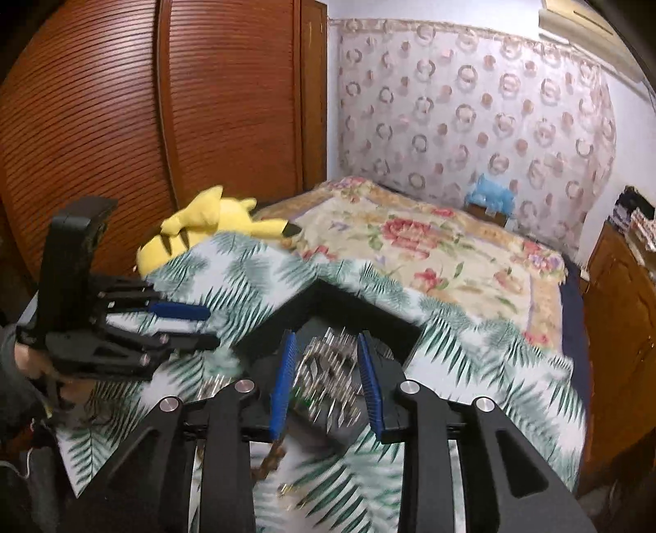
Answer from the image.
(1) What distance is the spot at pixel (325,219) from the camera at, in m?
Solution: 1.075
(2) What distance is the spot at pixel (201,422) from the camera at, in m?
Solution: 0.064
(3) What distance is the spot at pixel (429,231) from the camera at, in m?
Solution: 1.054
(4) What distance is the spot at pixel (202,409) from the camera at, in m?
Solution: 0.070
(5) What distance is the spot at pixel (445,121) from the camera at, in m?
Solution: 1.461
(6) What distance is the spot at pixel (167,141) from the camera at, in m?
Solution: 0.687
